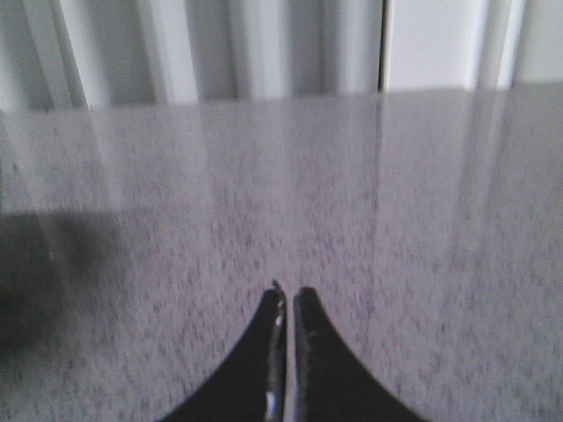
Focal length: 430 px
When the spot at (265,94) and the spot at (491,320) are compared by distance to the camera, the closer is the spot at (491,320).
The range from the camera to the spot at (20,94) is 64.0 cm.
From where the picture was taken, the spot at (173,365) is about 19.7 cm away.
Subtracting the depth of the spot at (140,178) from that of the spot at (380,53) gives 23.7 cm.
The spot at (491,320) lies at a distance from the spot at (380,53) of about 50.0 cm.
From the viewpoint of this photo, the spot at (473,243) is 27.2 cm away.
